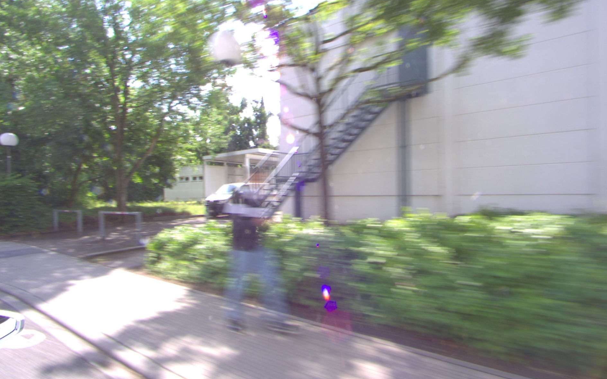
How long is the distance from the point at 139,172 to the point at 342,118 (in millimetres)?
14709

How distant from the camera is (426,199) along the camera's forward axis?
9655 millimetres

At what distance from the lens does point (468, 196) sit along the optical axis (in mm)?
9112

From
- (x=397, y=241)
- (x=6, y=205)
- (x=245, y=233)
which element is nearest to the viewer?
(x=245, y=233)

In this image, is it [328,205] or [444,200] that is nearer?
[328,205]

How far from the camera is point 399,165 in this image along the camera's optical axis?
927 centimetres

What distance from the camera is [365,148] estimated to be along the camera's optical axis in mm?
10782

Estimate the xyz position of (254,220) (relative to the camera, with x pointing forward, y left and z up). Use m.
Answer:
(3.13, 0.48, -0.30)

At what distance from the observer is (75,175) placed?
56.2ft

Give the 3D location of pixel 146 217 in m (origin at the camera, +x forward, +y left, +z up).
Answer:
(15.90, 7.90, -1.37)

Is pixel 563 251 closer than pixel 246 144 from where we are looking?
Yes

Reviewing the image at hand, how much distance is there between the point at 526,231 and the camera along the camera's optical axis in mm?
5203

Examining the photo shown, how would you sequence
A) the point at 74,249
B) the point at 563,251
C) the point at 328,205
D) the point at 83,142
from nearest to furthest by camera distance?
1. the point at 563,251
2. the point at 328,205
3. the point at 74,249
4. the point at 83,142

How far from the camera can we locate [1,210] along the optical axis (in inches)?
450

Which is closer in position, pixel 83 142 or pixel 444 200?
pixel 444 200

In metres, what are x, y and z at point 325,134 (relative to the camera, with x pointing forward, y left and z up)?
(6.89, -0.47, 1.15)

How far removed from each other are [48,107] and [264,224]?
11.6m

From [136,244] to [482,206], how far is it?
918 centimetres

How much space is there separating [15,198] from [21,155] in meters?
8.15

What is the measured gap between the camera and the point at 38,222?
12.1 m

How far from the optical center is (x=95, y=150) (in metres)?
18.1

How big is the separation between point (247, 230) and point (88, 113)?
12358mm

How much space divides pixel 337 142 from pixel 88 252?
24.8ft
